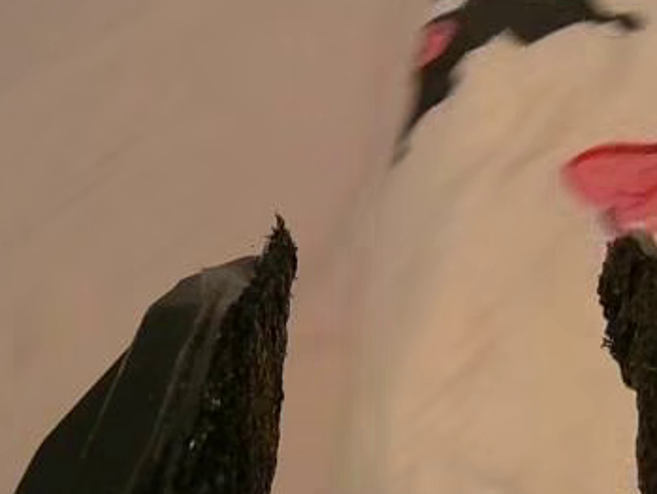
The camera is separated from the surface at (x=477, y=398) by thirty-seven centimetres.
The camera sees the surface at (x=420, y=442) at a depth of thirty-six centimetres.
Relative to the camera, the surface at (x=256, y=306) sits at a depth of nine centimetres.
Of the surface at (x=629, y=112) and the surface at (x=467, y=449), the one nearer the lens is the surface at (x=467, y=449).
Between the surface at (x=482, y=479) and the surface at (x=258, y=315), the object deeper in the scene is the surface at (x=482, y=479).
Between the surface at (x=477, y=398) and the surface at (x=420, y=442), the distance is three centimetres.
